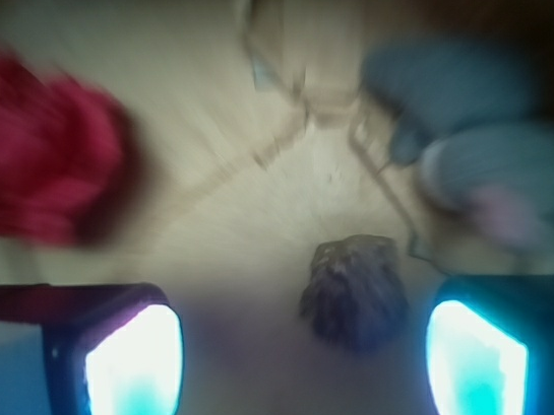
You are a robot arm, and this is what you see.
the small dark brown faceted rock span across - 34 mm.
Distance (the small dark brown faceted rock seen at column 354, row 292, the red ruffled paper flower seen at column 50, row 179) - 92 mm.
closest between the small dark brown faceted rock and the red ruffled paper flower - The red ruffled paper flower.
